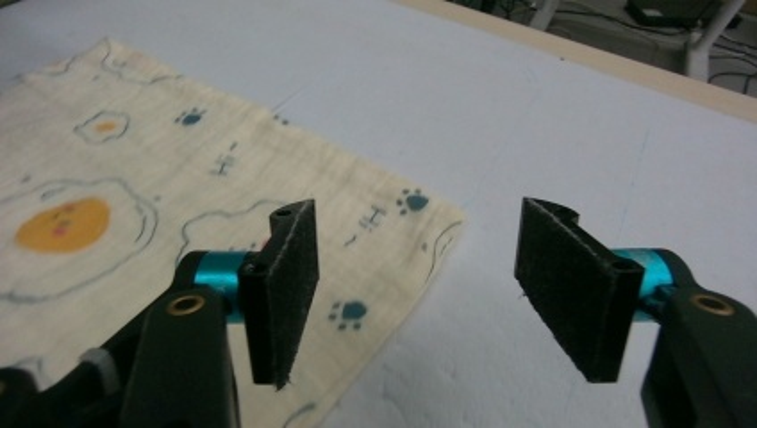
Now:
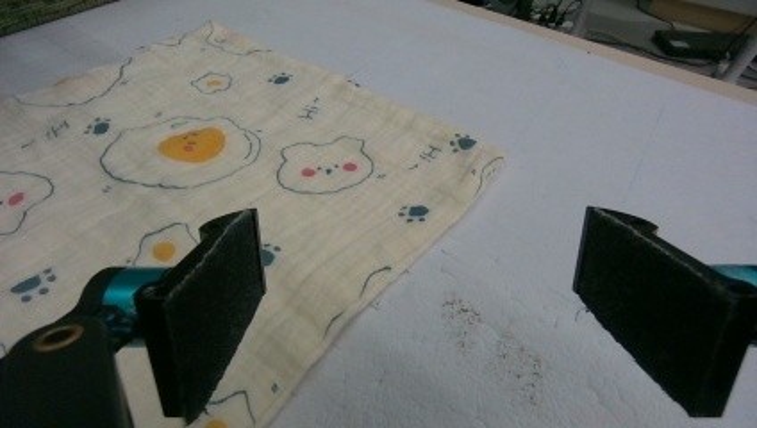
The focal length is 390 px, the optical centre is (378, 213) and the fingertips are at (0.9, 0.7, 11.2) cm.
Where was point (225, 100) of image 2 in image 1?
[118, 153]
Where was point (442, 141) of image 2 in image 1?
[387, 199]
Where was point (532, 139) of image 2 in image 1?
[498, 189]
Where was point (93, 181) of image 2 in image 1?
out of view
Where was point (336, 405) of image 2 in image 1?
out of view
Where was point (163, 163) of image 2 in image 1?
[21, 258]
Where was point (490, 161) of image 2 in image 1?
[445, 229]
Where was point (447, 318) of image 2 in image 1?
out of view
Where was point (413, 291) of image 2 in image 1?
out of view
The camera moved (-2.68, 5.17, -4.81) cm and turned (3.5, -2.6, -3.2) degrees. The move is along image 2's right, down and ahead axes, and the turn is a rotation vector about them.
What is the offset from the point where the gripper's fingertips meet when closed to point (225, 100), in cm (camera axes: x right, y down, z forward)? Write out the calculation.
Match in image 1: (118, 153)
Lens distortion: small
With the camera's turn undone = (118, 153) rotated by (-3.5, 2.6, 3.2) degrees = (148, 165)
Disparity in x = 148 − 225 = -77 px
Pixels from centre = 148 − 378 = -230 px
Depth = (focal length × move right − pixels from centre × move ahead) / disparity = (390 × (-2.68) − (-230) × (-4.81)) / (-77) = (-1045.2 − 1106.3) / (-77) = -2151.5 / (-77) = 27.9 cm
Right of the camera = (x − centre x) × depth / focal length = (225 − 378) × 27.9 / 390 = -10.9 cm
Down from the camera = (y − centre y) × depth / focal length = (100 − 213) × 27.9 / 390 = -8.1 cm
Offset = (right, down, depth) − fingertips = (-10.9, -8.1, 27.9) − (0.9, 0.7, 11.2) = (-11.8, -8.8, 16.7) cm
Between the fingers? no
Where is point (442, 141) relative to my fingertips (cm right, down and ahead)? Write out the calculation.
Match in image 1: (387, 199)
Lens distortion: small
With the camera's turn undone = (387, 199) rotated by (-3.5, 2.6, 3.2) degrees = (405, 224)
Disparity in y = 224 − 141 = 83 px
Pixels from centre = 224 − 213 = 11 px
Depth = (focal length × move down − pixels from centre × move ahead) / disparity = (390 × 5.17 − 11 × (-4.81)) / 83 = (2016.3 − (-52.91)) / 83 = 2069.21 / 83 = 24.9 cm
Right of the camera = (x − centre x) × depth / focal length = (442 − 378) × 24.9 / 390 = 4.1 cm
Down from the camera = (y − centre y) × depth / focal length = (141 − 213) × 24.9 / 390 = -4.6 cm
Offset = (right, down, depth) − fingertips = (4.1, -4.6, 24.9) − (0.9, 0.7, 11.2) = (3.2, -5.3, 13.7) cm
Between the fingers? no
